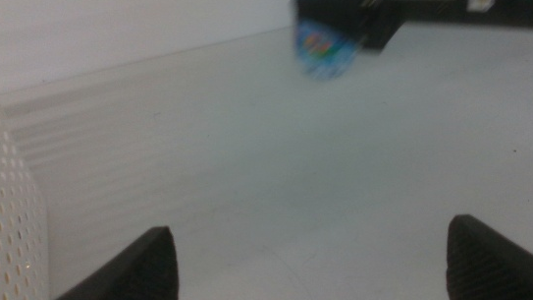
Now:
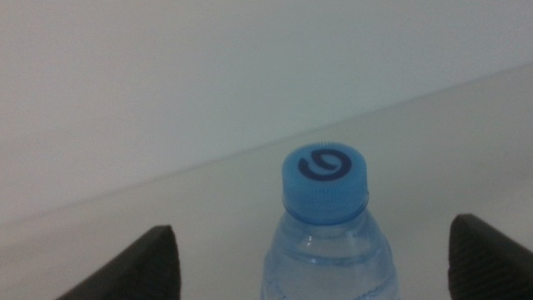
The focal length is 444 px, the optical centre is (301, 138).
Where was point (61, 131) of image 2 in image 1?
[104, 18]
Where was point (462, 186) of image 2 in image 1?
[380, 72]
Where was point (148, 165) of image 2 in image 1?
[163, 47]
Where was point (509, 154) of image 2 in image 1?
[418, 52]
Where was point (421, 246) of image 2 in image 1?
[343, 106]
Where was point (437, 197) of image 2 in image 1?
[361, 78]
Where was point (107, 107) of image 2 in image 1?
[135, 3]
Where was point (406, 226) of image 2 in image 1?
[337, 95]
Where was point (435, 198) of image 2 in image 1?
[360, 78]
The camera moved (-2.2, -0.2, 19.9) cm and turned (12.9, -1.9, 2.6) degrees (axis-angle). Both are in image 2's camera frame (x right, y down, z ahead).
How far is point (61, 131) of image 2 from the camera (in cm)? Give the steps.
In image 1: (104, 18)
Lens distortion: small
Without the rotation = (104, 18) rotated by (-12.9, 1.9, -2.6) degrees = (125, 130)
Parallax in x = 125 - 61 = 64 px
Pixels from centre = 125 - 301 = -176 px
Depth = (focal length * move right - pixels from centre * move ahead) / parallax = (444 * (-2.2) - (-176) * 19.9) / 64 = (-976.8 - (-3502.4)) / 64 = 2525.6 / 64 = 39.5 cm
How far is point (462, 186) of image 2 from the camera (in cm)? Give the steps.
In image 1: (380, 72)
Lens distortion: small
Without the rotation = (380, 72) rotated by (-12.9, 1.9, -2.6) degrees = (394, 169)
Parallax in x = 394 - 462 = -68 px
Pixels from centre = 394 - 301 = 93 px
Depth = (focal length * move right - pixels from centre * move ahead) / parallax = (444 * (-2.2) - 93 * 19.9) / (-68) = (-976.8 - 1850.7) / (-68) = -2827.5 / (-68) = 41.6 cm
